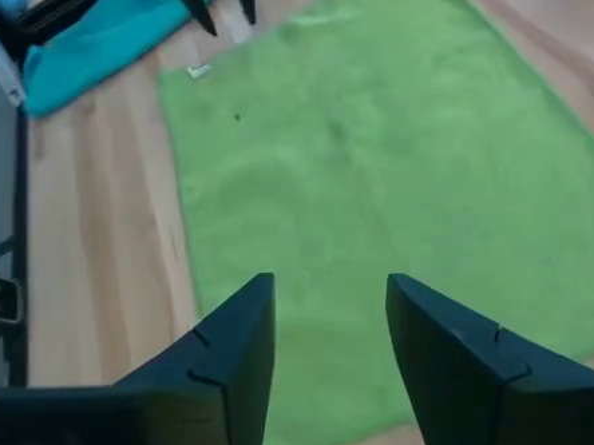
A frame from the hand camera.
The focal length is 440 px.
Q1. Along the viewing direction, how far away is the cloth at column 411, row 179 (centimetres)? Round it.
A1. The cloth at column 411, row 179 appears at a camera distance of 32 centimetres.

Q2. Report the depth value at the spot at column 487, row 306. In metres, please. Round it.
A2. The spot at column 487, row 306 appears at a camera distance of 0.26 metres.

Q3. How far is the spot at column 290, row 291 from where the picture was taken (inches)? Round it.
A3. The z-distance from the camera to the spot at column 290, row 291 is 12 inches.

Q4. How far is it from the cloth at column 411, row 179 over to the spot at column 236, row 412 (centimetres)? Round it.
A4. A string stretched from the cloth at column 411, row 179 to the spot at column 236, row 412 would measure 28 centimetres.

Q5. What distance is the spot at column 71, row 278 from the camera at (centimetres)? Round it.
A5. The depth of the spot at column 71, row 278 is 39 centimetres.

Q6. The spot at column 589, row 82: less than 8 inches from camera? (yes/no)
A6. no

